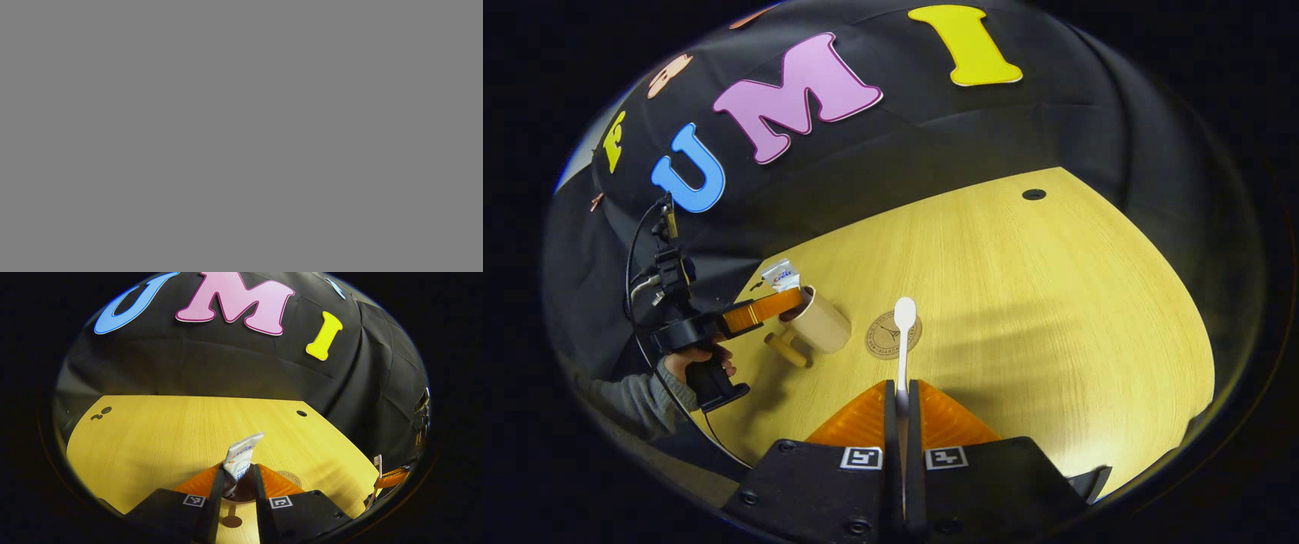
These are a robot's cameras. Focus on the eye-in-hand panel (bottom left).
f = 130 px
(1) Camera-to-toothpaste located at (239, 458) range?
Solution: About 13.0 cm
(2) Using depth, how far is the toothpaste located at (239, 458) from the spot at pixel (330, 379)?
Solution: About 72.8 cm
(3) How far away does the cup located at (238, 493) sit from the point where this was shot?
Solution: About 13.1 cm
